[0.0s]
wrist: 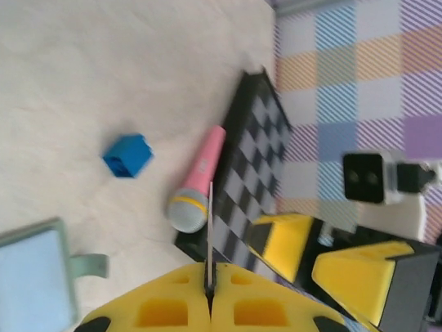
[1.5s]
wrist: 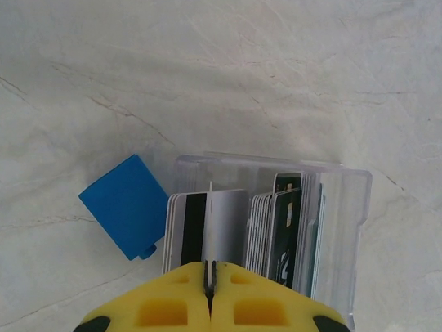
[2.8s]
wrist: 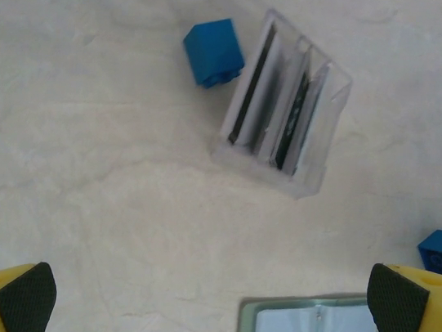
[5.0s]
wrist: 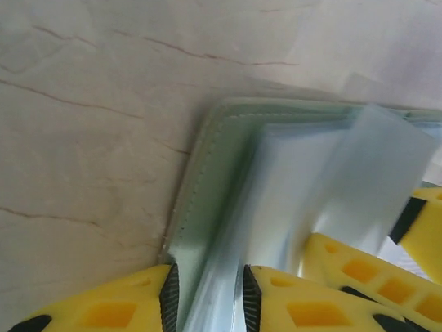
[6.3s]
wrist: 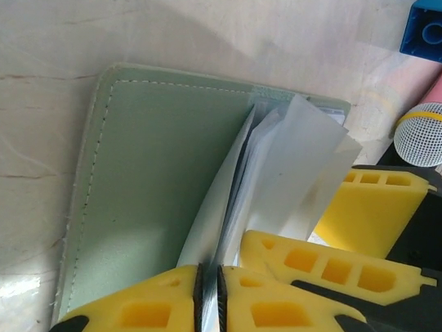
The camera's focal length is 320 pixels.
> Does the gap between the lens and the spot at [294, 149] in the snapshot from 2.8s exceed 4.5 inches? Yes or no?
yes
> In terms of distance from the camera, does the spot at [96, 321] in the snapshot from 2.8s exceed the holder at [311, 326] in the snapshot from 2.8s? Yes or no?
no
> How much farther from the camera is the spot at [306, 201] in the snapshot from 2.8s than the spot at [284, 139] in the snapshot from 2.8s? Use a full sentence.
Seen from the camera, the spot at [306, 201] in the snapshot from 2.8s lies further off than the spot at [284, 139] in the snapshot from 2.8s by about 3.0 inches.
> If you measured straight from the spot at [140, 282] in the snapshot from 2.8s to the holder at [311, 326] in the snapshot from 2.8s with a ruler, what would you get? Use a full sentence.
The Euclidean distance from the spot at [140, 282] in the snapshot from 2.8s to the holder at [311, 326] in the snapshot from 2.8s measures 6.4 inches.
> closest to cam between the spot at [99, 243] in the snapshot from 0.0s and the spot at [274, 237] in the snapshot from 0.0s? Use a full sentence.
Of the spot at [99, 243] in the snapshot from 0.0s and the spot at [274, 237] in the snapshot from 0.0s, the lower depth value goes to the spot at [274, 237] in the snapshot from 0.0s.
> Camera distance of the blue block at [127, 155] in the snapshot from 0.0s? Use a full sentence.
The distance from the camera to the blue block at [127, 155] in the snapshot from 0.0s is 12.9 inches.
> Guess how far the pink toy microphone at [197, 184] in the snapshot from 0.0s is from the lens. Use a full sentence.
Seen from the camera, the pink toy microphone at [197, 184] in the snapshot from 0.0s lies at a depth of 16.9 inches.
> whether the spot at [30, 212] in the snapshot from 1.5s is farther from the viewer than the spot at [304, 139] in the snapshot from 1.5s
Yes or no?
no
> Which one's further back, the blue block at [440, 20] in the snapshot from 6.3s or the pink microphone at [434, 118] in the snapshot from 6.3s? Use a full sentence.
Seen from the camera, of the blue block at [440, 20] in the snapshot from 6.3s and the pink microphone at [434, 118] in the snapshot from 6.3s the further one is the pink microphone.
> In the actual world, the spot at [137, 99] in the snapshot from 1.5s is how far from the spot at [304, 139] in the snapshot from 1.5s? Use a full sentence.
The vector from the spot at [137, 99] in the snapshot from 1.5s to the spot at [304, 139] in the snapshot from 1.5s has a length of 4.0 inches.
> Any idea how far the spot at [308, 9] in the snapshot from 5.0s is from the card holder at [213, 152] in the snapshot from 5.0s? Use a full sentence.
Between the spot at [308, 9] in the snapshot from 5.0s and the card holder at [213, 152] in the snapshot from 5.0s, the distance is 1.6 inches.
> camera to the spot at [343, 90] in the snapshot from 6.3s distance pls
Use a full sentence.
The camera sees the spot at [343, 90] in the snapshot from 6.3s at a depth of 7.1 inches.
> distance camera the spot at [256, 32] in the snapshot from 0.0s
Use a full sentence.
From where the picture was taken, the spot at [256, 32] in the snapshot from 0.0s is about 26.1 inches away.
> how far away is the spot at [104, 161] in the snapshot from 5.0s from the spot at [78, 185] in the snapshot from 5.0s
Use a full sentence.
The distance of the spot at [78, 185] in the snapshot from 5.0s from the spot at [104, 161] in the snapshot from 5.0s is about 0.3 inches.
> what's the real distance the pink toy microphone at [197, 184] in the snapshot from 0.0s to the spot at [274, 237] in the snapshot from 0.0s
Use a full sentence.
The straight-line distance between the pink toy microphone at [197, 184] in the snapshot from 0.0s and the spot at [274, 237] in the snapshot from 0.0s is 7.5 inches.
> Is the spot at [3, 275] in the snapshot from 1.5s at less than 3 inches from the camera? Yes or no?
no
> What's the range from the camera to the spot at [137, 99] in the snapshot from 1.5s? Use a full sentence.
The z-distance from the camera to the spot at [137, 99] in the snapshot from 1.5s is 6.8 inches.
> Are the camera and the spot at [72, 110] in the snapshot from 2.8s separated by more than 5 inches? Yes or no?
yes
